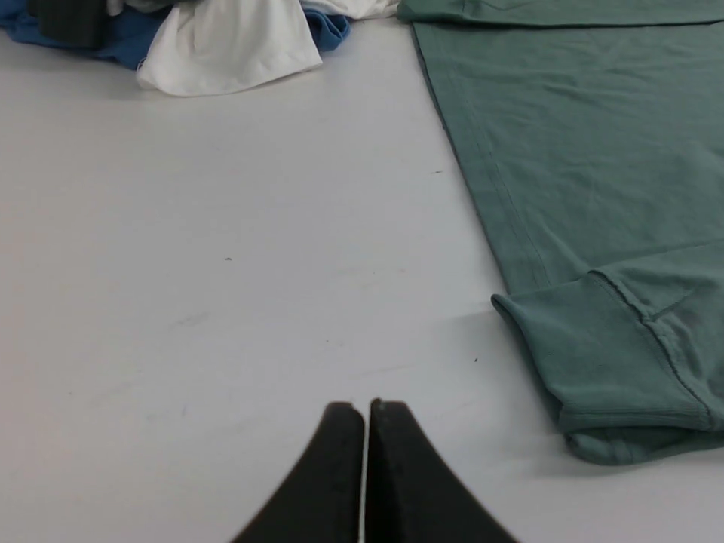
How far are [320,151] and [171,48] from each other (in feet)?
0.619

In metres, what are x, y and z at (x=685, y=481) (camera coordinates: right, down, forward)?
(0.122, 0.079, 0.259)

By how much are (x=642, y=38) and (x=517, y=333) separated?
0.372 metres

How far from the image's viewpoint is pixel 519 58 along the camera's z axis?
55.6 cm

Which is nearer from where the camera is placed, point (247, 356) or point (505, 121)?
point (247, 356)

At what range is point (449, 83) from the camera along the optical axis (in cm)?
53.4

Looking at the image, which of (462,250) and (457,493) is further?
(462,250)

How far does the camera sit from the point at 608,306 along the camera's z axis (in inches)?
12.39

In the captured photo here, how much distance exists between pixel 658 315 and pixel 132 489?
0.236m

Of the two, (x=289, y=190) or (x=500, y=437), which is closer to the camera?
(x=500, y=437)

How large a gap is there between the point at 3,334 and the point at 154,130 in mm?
216

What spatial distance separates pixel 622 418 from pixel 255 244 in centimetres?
21.4

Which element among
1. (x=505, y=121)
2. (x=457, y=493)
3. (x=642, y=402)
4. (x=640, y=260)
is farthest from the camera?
(x=505, y=121)

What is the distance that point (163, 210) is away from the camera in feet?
1.377

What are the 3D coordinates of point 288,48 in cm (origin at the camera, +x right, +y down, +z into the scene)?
(-6.0, -18.2, 56.0)

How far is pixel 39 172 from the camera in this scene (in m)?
0.464

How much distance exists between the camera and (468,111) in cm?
49.6

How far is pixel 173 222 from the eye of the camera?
0.409 metres

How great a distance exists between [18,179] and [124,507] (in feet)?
0.930

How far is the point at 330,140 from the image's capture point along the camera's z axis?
1.562 feet

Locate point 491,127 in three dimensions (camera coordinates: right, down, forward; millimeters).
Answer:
(89, -100, 475)

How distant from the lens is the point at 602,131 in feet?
1.506

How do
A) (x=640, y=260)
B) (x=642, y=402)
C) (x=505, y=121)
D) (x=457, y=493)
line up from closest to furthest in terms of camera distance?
(x=457, y=493) → (x=642, y=402) → (x=640, y=260) → (x=505, y=121)
